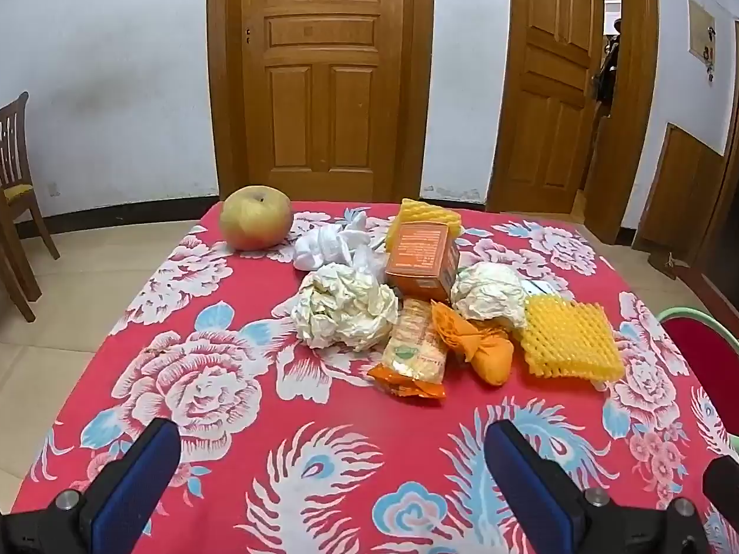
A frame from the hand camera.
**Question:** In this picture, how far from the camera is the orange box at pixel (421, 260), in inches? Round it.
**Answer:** 10 in

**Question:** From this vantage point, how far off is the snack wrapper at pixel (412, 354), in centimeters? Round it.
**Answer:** 22 cm

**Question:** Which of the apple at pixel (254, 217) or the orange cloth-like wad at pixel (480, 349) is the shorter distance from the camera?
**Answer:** The orange cloth-like wad

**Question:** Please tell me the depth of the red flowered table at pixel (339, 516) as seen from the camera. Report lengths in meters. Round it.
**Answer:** 0.16 m

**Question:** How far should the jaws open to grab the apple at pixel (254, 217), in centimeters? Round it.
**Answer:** 7 cm

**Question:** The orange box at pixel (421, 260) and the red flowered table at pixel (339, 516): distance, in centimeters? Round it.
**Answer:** 19 cm

